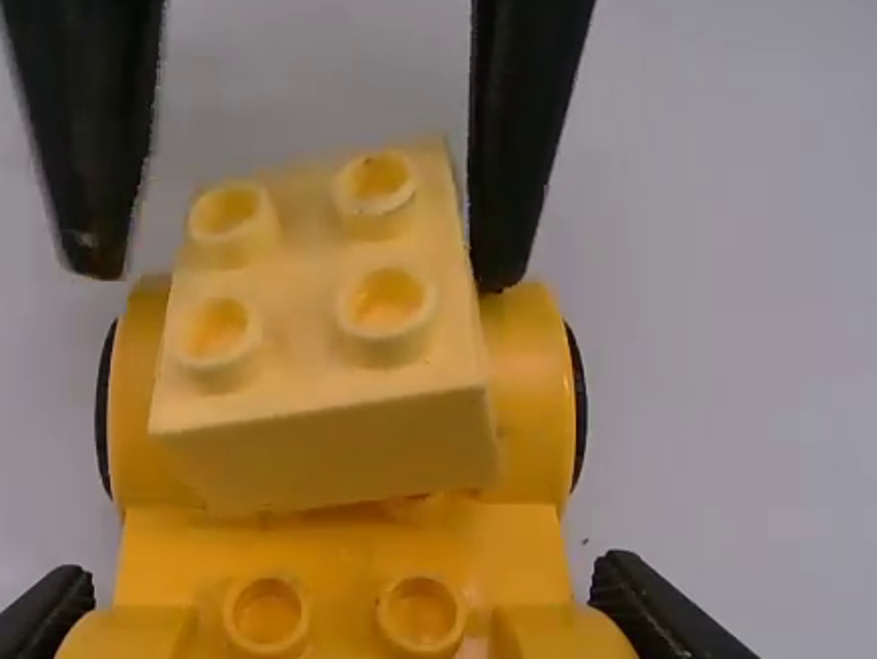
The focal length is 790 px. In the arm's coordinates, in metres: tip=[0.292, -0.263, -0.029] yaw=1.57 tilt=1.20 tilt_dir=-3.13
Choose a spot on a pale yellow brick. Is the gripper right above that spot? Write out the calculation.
Pale yellow brick: at (350, 441)
Going straight down, the gripper lands at: (340, 605)
Offset right in the image ≈ 0.002 m
Offset up in the image ≈ 0.005 m
Image right, in the arm's axes = (cos(yaw), sin(yaw)) = (cos(1.57), sin(1.57)) = (0.001, 1.000)
Image up, in the arm's axes = (-sin(yaw), cos(yaw)) = (-1.000, 0.001)
Move = offset right · image right + offset up · image up = 0.002 · (0.001, 1.000) + 0.005 · (-1.000, 0.001) = (-0.005, 0.002) m
Goal = tip + move = (0.292, -0.263) + (-0.005, 0.002) = (0.287, -0.261) m
Distance to move = √((-0.005)² + 0.002²) = 0.005 m
Lined up (within 0.02 m)? 0.005 < 0.02, so yes
